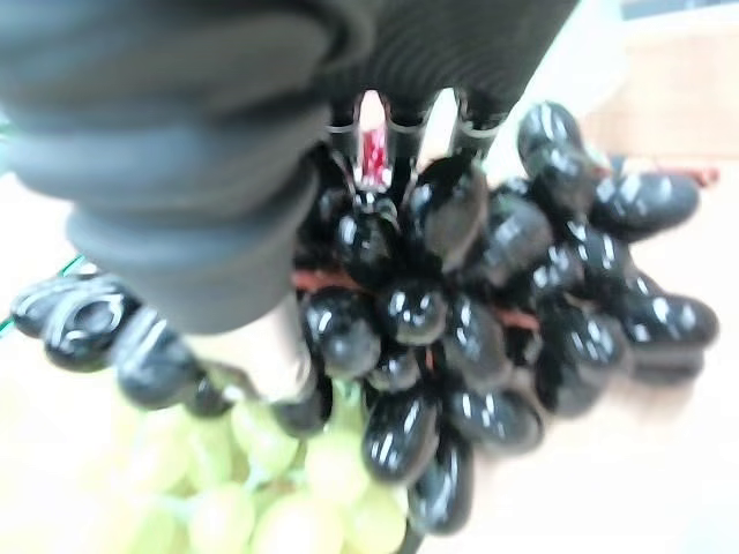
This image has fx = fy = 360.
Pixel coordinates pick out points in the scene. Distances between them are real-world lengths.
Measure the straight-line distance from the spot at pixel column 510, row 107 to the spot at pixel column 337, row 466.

10.7 centimeters

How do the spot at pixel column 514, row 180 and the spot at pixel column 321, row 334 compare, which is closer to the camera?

The spot at pixel column 321, row 334

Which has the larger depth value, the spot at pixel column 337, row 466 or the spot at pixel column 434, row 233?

The spot at pixel column 337, row 466

